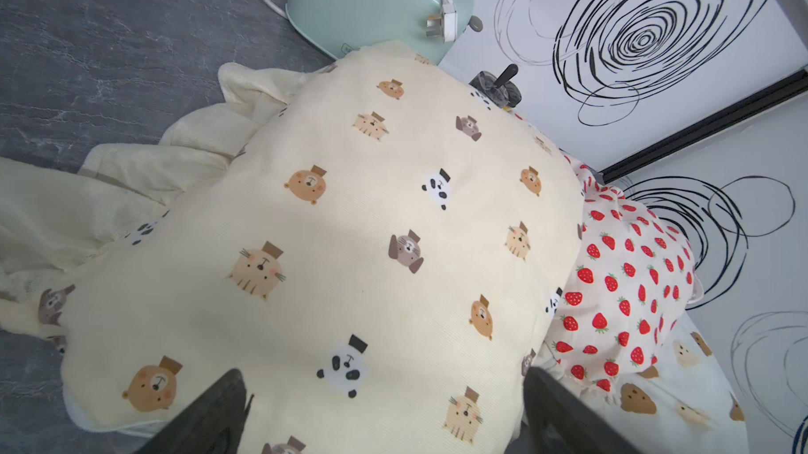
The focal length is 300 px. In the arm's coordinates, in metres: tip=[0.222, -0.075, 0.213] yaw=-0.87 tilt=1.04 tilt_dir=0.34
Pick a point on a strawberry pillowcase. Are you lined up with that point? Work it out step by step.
Strawberry pillowcase: at (626, 295)
Spot straight below the gripper: (300, 372)
Error right in the image ~ 0.352 m
Error up in the image ~ 0.070 m
Image right, in the arm's axes = (cos(yaw), sin(yaw)) = (cos(-0.87), sin(-0.87)) = (0.645, -0.764)
Image up, in the arm's axes = (-sin(yaw), cos(yaw)) = (0.764, 0.645)
Move = error right * image right + error up * image up = 0.352 * (0.645, -0.764) + 0.070 * (0.764, 0.645) = (0.281, -0.224) m
Target = tip + move = (0.222, -0.075) + (0.281, -0.224) = (0.503, -0.299) m
Distance to move = sqrt(0.281**2 + (-0.224)**2) = 0.359 m
Lined up (within 0.02 m)? 0.359 >= 0.02, so no
